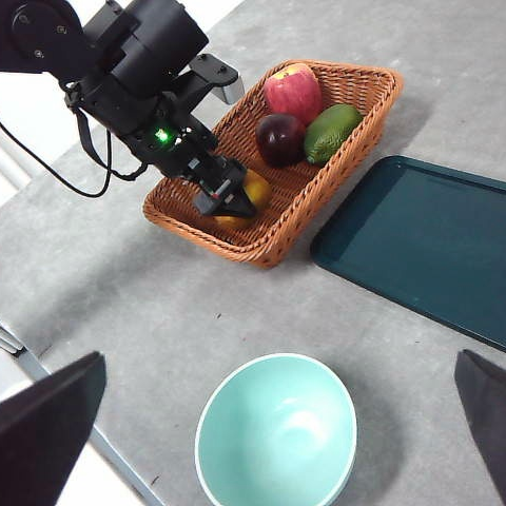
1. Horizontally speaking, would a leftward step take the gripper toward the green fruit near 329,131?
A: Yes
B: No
B
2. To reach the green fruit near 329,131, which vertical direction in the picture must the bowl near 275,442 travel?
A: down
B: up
B
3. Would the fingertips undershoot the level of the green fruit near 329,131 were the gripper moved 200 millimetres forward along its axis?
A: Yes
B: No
A
